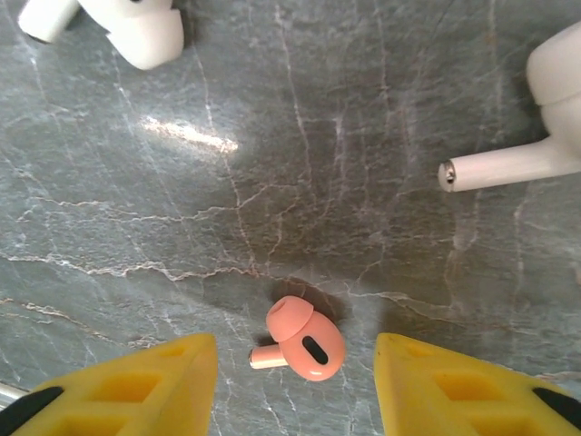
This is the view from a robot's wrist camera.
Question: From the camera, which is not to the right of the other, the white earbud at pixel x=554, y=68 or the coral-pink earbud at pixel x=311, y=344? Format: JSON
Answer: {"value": "the coral-pink earbud"}

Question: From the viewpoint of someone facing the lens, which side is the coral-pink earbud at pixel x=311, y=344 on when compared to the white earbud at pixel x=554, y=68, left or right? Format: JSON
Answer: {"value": "right"}

